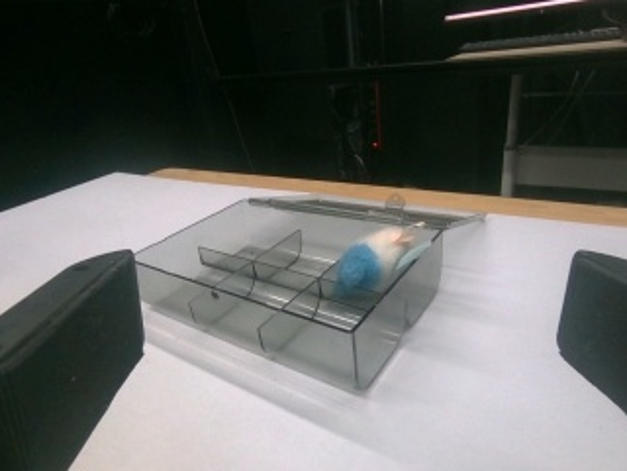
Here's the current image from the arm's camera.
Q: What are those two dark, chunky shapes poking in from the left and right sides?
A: They look like the fingers of the gripper.
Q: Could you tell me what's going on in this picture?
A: An open, see-through container with dividers sits on a white surface, with a soft-looking blue and cream item resting in one of its compartments. Two black gripper fingers reach in from the left and right edges. The background is mostly dark, with some equipment in it.
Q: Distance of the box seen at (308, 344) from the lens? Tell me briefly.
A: Close to 8 inches.
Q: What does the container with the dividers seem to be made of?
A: It seems to be made of clear, grey-tinted plastic.
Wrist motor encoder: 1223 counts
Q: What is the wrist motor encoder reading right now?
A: The wrist motor encoder reads 1223 counts.
